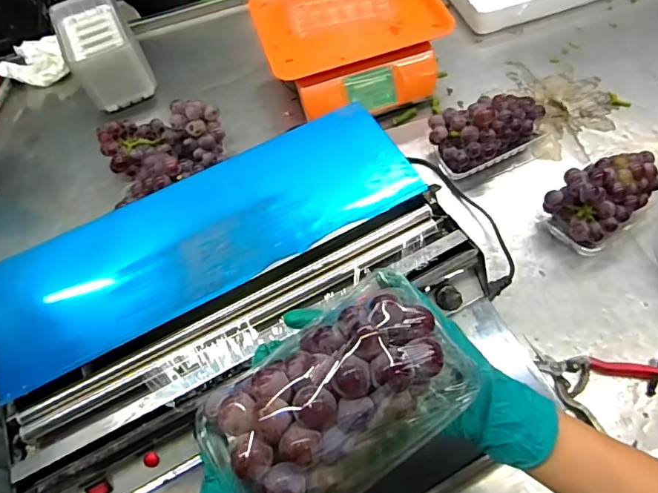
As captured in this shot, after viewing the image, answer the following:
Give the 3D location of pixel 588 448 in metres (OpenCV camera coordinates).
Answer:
(0.180, 0.139, 0.330)

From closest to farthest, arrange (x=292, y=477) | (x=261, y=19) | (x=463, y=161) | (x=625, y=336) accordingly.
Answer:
1. (x=292, y=477)
2. (x=625, y=336)
3. (x=463, y=161)
4. (x=261, y=19)

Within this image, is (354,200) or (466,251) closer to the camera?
(466,251)

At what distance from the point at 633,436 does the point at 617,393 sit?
0.051 meters

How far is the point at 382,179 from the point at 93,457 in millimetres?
400

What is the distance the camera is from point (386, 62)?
830 mm

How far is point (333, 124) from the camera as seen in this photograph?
0.636m

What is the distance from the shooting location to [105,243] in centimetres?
60.2

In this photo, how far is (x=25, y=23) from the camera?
1.107m

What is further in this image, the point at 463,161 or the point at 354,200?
the point at 463,161

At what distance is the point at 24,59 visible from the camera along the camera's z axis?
1059mm

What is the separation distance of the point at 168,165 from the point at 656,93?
0.835 metres

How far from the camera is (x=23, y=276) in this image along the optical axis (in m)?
0.582

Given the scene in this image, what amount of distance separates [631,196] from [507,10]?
1.607 feet

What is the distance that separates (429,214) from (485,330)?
0.469ft

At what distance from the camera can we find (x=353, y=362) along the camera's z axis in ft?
0.949

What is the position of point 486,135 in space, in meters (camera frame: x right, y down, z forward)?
(0.243, -0.171, 0.737)

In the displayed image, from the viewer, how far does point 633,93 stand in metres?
0.841

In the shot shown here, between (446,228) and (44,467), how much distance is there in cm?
45.9

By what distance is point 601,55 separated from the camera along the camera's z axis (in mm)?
900

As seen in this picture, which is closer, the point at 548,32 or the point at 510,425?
the point at 510,425

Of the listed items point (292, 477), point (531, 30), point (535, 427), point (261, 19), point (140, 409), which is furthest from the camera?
point (531, 30)

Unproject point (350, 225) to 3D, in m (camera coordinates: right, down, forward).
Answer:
(0.026, -0.024, 0.541)
